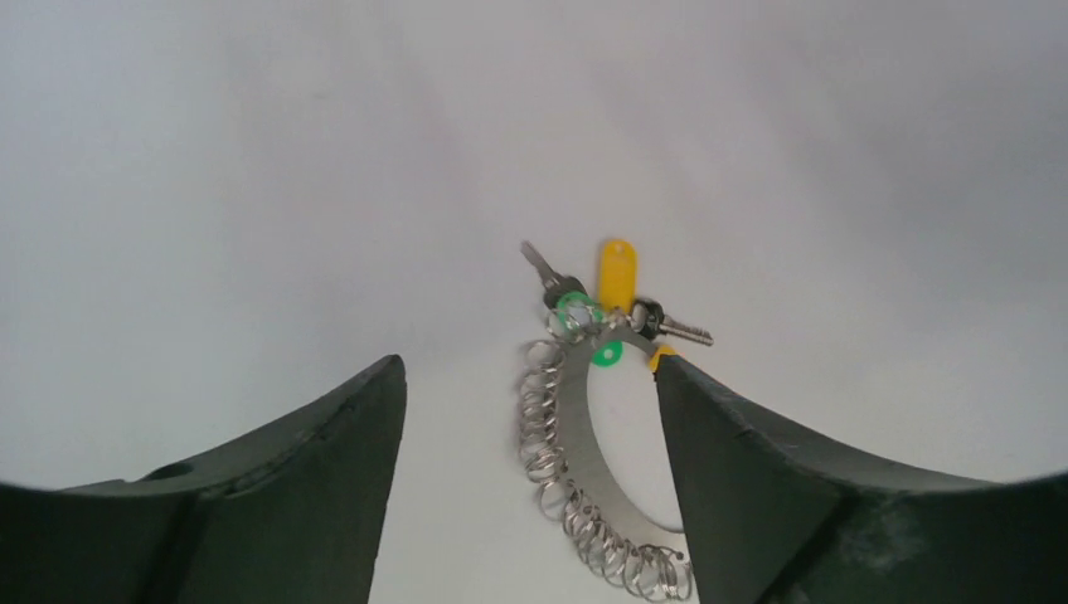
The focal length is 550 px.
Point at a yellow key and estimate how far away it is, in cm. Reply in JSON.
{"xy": [617, 286], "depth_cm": 32.7}
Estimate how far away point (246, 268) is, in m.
0.321
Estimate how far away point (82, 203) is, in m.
0.329
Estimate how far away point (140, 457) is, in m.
0.285
